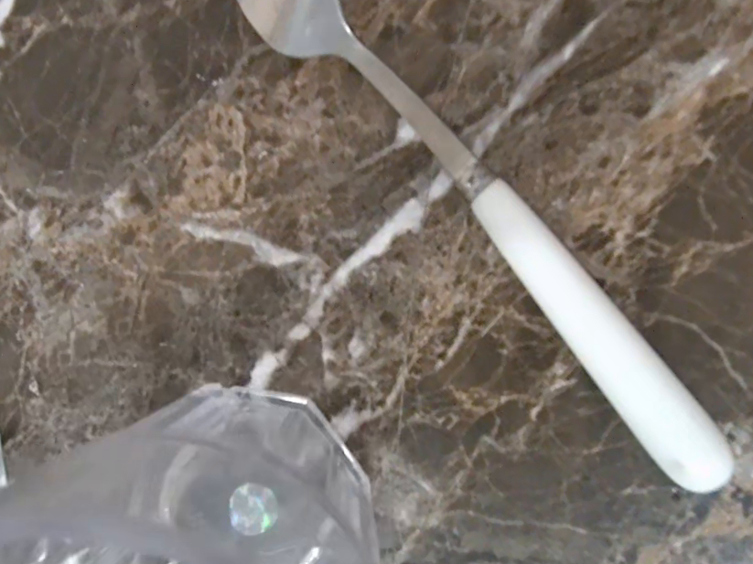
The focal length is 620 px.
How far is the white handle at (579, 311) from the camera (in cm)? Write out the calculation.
Physical size: about 8.2 cm
Edge pixels: (483, 191), (720, 487)
Size in pixels = sqrt((720 - 483)^2 + (487 - 191)^2) = 379 px
Depth = focal length * physical size / size in pixels = 620 * 8.2 / 379 = 13.4 cm
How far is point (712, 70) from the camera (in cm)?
13.7
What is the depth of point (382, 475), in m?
0.162
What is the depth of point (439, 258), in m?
0.152
